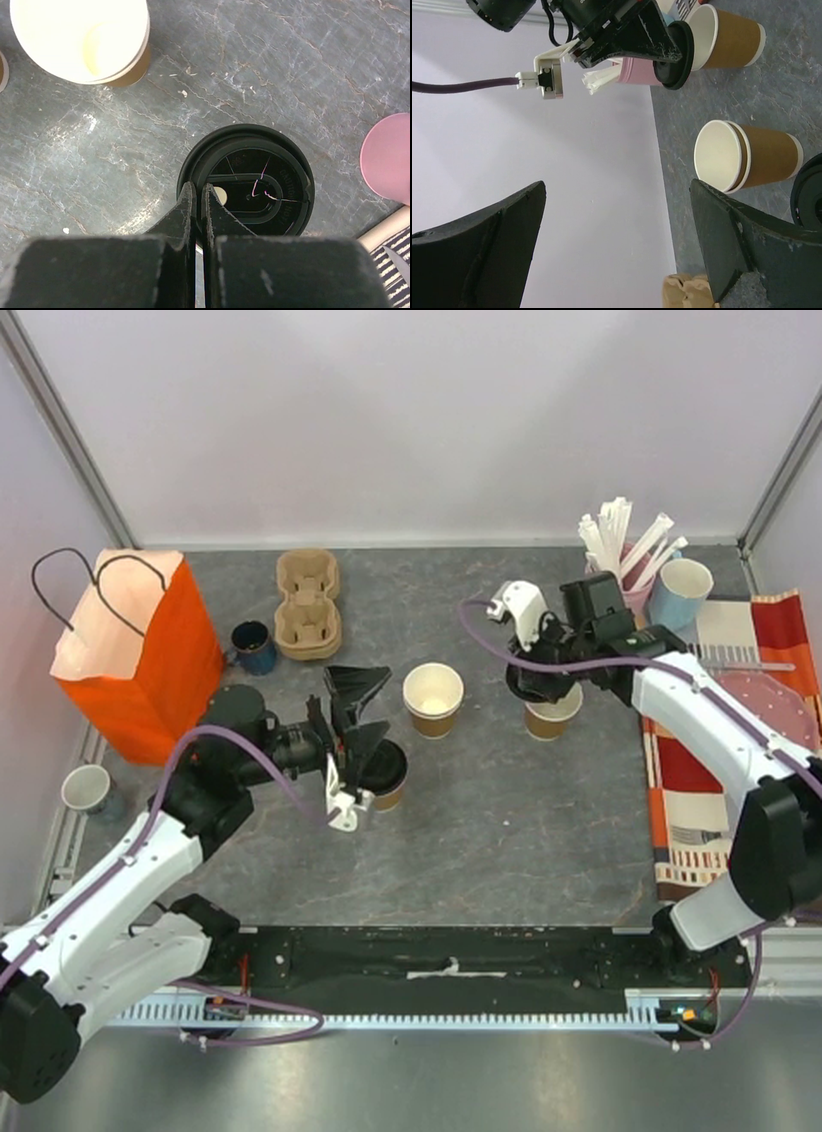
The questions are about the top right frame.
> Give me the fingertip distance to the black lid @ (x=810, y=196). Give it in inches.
5.8
